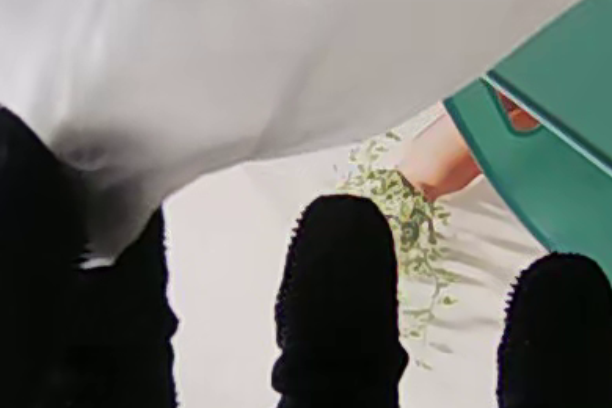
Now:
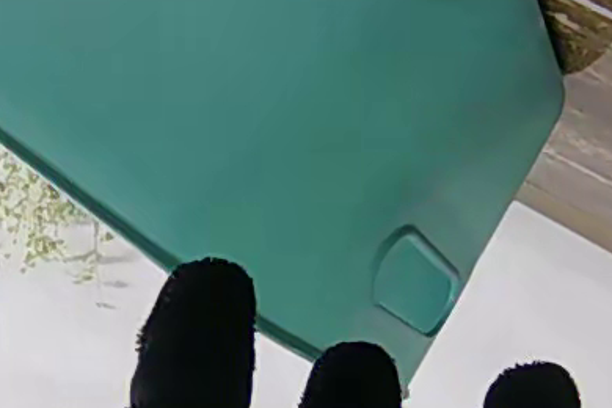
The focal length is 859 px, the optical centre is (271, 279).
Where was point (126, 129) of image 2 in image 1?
out of view
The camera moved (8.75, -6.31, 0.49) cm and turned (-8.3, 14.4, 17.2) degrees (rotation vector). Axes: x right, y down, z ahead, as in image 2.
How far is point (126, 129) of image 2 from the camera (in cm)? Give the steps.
In image 1: out of view, so can't triangulate
Estimated depth ≈ 26.8 cm
